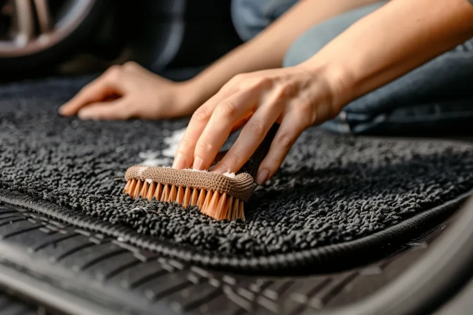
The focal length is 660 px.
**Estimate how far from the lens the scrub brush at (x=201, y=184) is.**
roughly 53.9 cm

